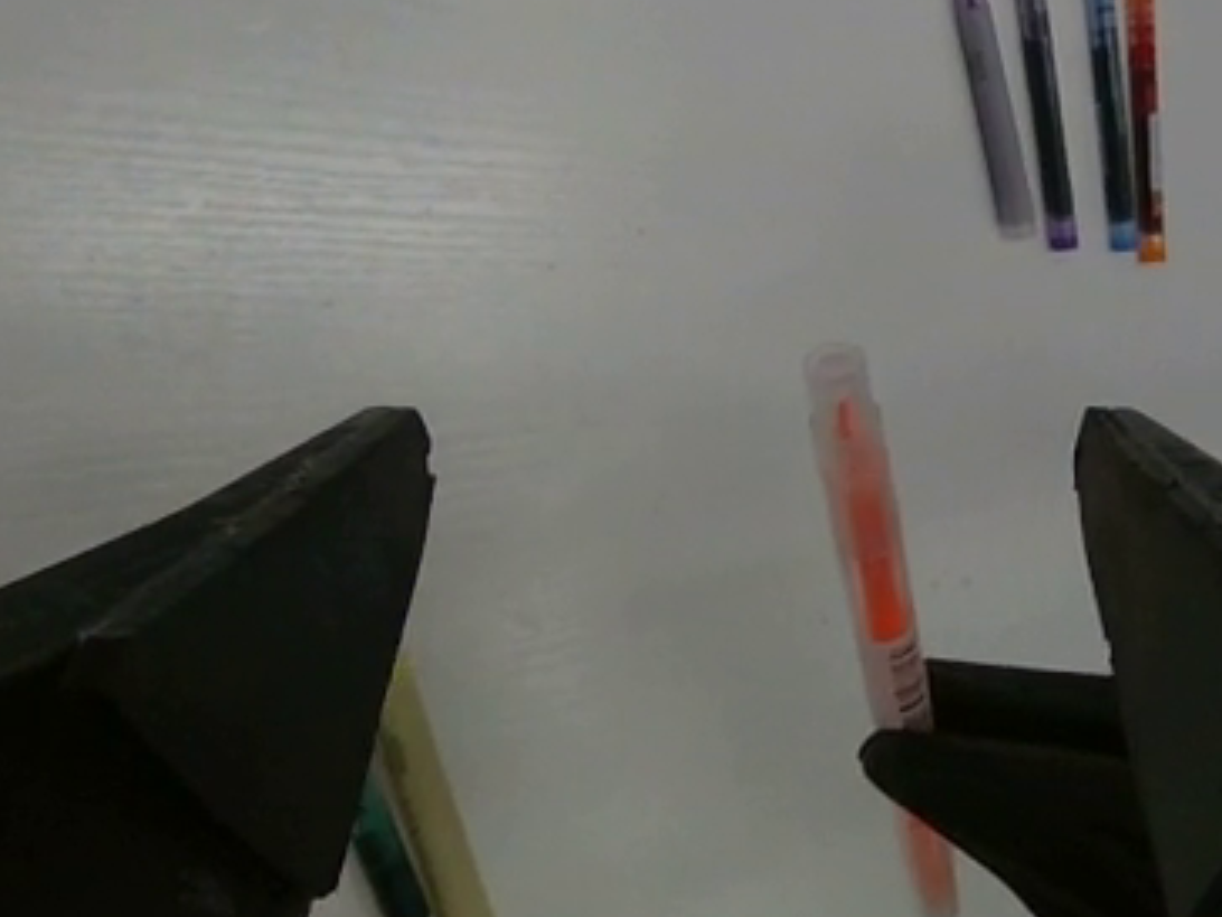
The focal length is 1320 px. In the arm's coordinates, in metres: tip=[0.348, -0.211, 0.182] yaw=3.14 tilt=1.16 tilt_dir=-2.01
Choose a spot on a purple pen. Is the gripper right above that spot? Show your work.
Purple pen: at (975, 18)
Where the gripper would land: (215, 423)
Error right in the image: about 0.240 m
Error up in the image: about 0.131 m
Image right, in the arm's axes = (cos(yaw), sin(yaw)) = (cos(3.14), sin(3.14)) = (-1.000, 0.002)
Image up, in the arm's axes = (-sin(yaw), cos(yaw)) = (-0.002, -1.000)
Move = error right * image right + error up * image up = 0.240 * (-1.000, 0.002) + 0.131 * (-0.002, -1.000) = (-0.240, -0.131) m
New position = tip + move = (0.348, -0.211) + (-0.240, -0.131) = (0.108, -0.342) m
Distance to move = sqrt((-0.240)^2 + (-0.131)^2) = 0.273 m
Lined up (within 0.02 m)? 0.273 >= 0.02, so no
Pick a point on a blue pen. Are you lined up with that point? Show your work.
Blue pen: at (1109, 75)
Where the gripper would land: (215, 423)
Error right in the image: about 0.320 m
Error up in the image: about 0.126 m
Image right, in the arm's axes = (cos(yaw), sin(yaw)) = (cos(3.14), sin(3.14)) = (-1.000, 0.002)
Image up, in the arm's axes = (-sin(yaw), cos(yaw)) = (-0.002, -1.000)
Move = error right * image right + error up * image up = 0.320 * (-1.000, 0.002) + 0.126 * (-0.002, -1.000) = (-0.320, -0.125) m
New position = tip + move = (0.348, -0.211) + (-0.320, -0.125) = (0.028, -0.336) m
Distance to move = sqrt((-0.320)^2 + (-0.125)^2) = 0.344 m
Lined up (within 0.02 m)? 0.344 >= 0.02, so no
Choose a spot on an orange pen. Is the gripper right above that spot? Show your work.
Orange pen: at (877, 623)
Where the gripper would land: (215, 423)
Error right in the image: about 0.043 m
Error up in the image: about -0.029 m
Image right, in the arm's axes = (cos(yaw), sin(yaw)) = (cos(3.14), sin(3.14)) = (-1.000, 0.002)
Image up, in the arm's axes = (-sin(yaw), cos(yaw)) = (-0.002, -1.000)
Move = error right * image right + error up * image up = 0.043 * (-1.000, 0.002) + (-0.029) * (-0.002, -1.000) = (-0.043, 0.029) m
New position = tip + move = (0.348, -0.211) + (-0.043, 0.029) = (0.305, -0.182) m
Distance to move = sqrt((-0.043)^2 + 0.029^2) = 0.052 m
Lined up (within 0.02 m)? 0.052 >= 0.02, so no
